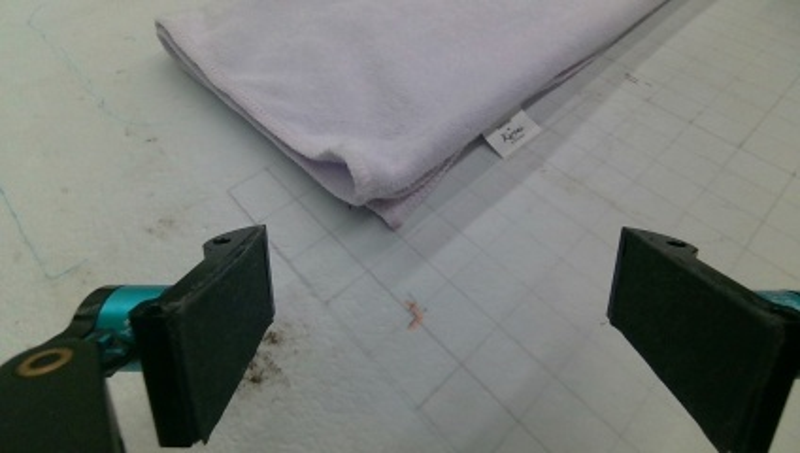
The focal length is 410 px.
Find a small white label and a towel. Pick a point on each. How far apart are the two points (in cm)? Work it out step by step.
Small white label: pixel (517, 129), depth ≈ 20.0 cm
Towel: pixel (374, 82), depth ≈ 20.9 cm
Difference in the image plane ≈ 7.5 cm
Depth difference = 20.9 − 20.0 = 0.9 cm
Distance = √(difference in the image plane² + depth difference²) = √(7.5² + 0.9²) = 7.6 cm
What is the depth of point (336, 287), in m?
0.149
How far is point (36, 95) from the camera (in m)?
0.211
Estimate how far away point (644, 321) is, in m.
0.083
